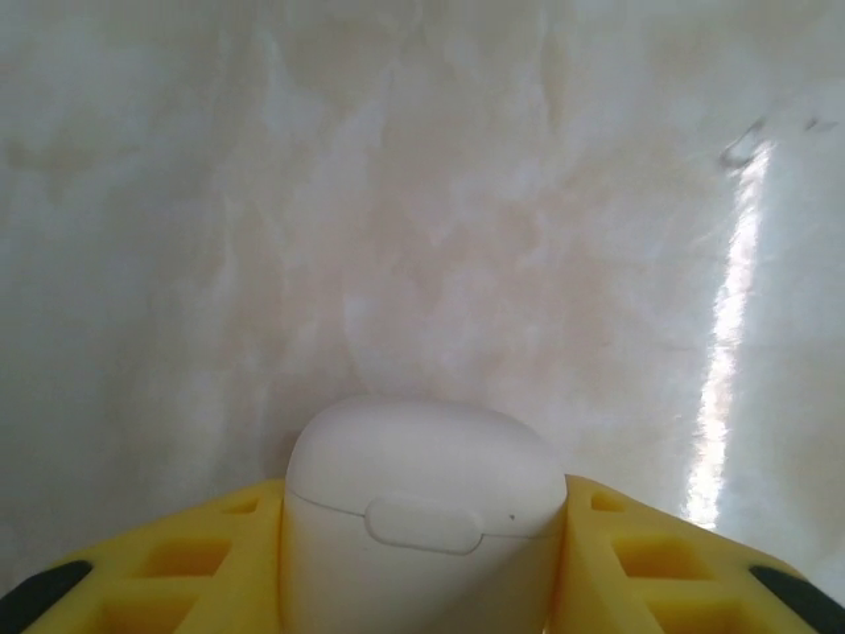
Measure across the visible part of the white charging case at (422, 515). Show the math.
True size ≈ 4.1 cm
Endpoints: (284, 515), (561, 515)
Size in the image = 561 − 284 = 277 px
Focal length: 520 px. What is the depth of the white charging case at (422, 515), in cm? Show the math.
Distance = focal length × true size ÷ size in the image = 520 × 4.1 ÷ 277 = 7.7 cm
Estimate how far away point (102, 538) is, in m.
0.121
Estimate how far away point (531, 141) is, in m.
0.121
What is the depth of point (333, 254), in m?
0.121
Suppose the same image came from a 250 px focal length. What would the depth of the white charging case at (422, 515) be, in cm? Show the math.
Distance = focal length × true size ÷ size in the image = 250 × 4.1 ÷ 277 = 3.7 cm
